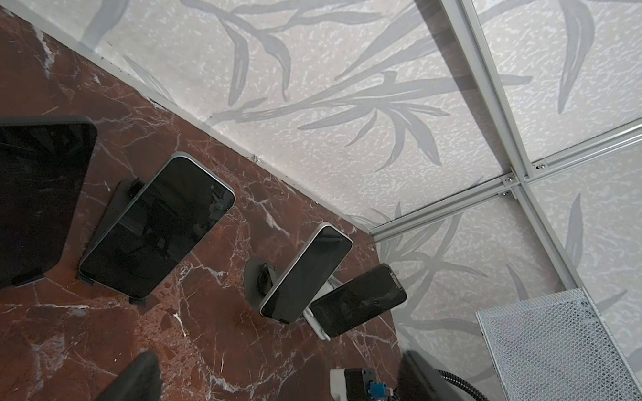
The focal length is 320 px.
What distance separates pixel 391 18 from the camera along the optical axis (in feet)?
1.502

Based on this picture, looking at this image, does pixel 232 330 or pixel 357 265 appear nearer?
pixel 232 330

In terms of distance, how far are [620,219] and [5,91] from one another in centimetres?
100.1

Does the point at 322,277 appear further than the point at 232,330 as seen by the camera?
Yes

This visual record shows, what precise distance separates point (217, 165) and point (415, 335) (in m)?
0.644

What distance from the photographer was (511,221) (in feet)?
2.674

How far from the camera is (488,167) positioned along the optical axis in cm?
80.7

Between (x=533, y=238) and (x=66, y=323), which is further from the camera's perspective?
(x=533, y=238)

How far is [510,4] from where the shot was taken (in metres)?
0.474

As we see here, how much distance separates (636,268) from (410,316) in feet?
1.426

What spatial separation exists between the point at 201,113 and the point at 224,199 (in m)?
0.301

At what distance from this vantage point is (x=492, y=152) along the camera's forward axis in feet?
2.498

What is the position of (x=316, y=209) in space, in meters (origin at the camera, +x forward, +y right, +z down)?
(0.721, -0.014, 0.018)

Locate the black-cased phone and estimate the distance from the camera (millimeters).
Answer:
(12,208), 179 millimeters

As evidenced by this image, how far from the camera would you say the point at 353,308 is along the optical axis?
0.541 meters

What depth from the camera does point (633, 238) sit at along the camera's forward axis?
694 millimetres

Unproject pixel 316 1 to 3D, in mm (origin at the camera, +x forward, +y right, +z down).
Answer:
(418, -8, -246)

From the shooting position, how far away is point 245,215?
0.519m
